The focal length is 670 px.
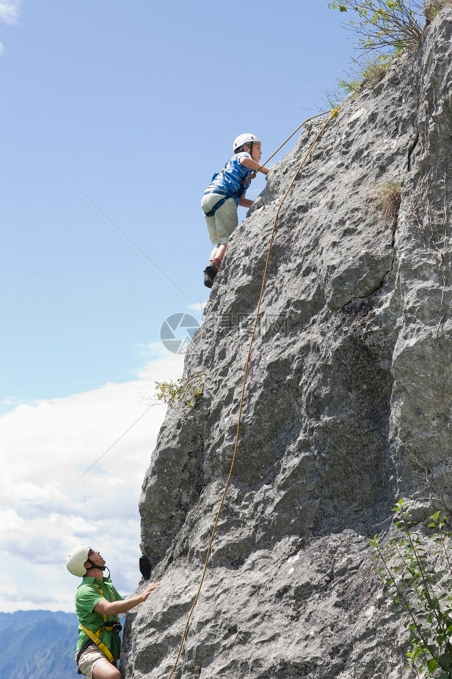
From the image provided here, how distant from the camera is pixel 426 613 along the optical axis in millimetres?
4631

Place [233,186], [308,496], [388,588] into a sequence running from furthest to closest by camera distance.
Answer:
[233,186], [308,496], [388,588]

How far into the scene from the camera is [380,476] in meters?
5.68

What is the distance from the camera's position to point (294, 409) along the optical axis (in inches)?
258

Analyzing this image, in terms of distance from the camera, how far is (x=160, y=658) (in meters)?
6.85

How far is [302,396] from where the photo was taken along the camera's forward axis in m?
6.37

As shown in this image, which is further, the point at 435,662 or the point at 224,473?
the point at 224,473

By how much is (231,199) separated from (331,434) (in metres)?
4.46

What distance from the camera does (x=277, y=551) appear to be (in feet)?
20.1

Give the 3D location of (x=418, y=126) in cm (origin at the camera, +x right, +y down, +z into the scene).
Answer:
(173, -192, 605)

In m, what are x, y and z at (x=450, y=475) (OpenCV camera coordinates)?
(1.65, 1.00, 4.96)

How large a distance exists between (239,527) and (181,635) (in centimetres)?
121

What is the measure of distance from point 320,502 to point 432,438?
1.33 meters

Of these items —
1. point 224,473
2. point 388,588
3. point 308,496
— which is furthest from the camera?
point 224,473

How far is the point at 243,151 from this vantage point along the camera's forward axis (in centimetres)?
926

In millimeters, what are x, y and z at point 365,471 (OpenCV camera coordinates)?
(1198, 1129, 5770)

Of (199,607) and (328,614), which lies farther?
(199,607)

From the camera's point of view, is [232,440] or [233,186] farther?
[233,186]

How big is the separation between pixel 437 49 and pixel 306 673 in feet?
17.4

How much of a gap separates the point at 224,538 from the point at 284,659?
1.48 m

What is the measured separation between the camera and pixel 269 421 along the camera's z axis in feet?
22.2

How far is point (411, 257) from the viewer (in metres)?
5.51

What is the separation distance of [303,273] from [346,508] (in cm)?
244
